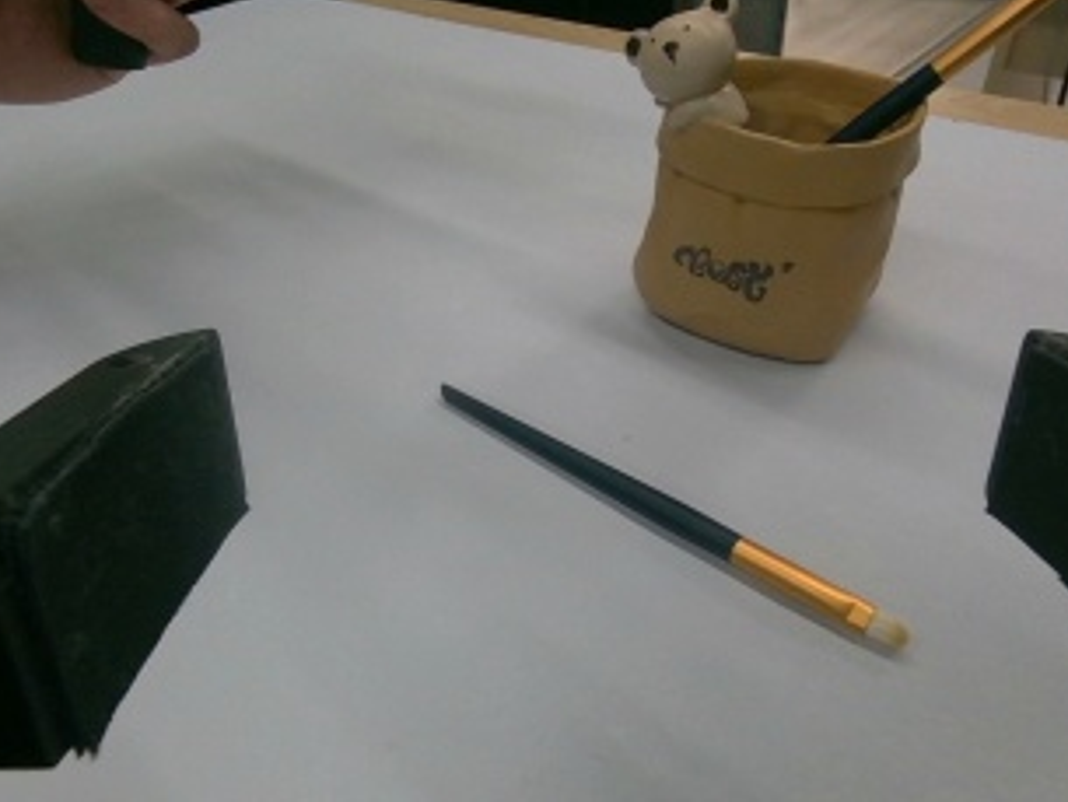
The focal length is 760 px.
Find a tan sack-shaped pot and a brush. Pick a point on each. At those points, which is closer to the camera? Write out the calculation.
Tan sack-shaped pot: pixel (761, 250), depth ~ 22.9 cm
Brush: pixel (814, 593), depth ~ 18.1 cm
Compare the depths: 18.1 < 22.9
Closer to the camera: brush
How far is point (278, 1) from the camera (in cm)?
67.0
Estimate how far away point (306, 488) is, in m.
0.225
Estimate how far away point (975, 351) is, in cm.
25.3
